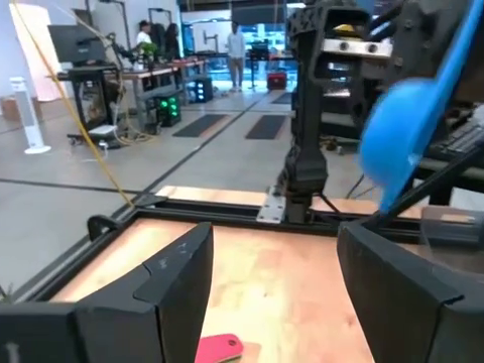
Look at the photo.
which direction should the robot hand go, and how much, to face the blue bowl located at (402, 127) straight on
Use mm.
59 right; 30 up
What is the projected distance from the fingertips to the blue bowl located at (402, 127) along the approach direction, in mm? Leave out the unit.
46
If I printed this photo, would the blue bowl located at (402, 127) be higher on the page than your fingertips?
yes
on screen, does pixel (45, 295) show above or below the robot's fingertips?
below
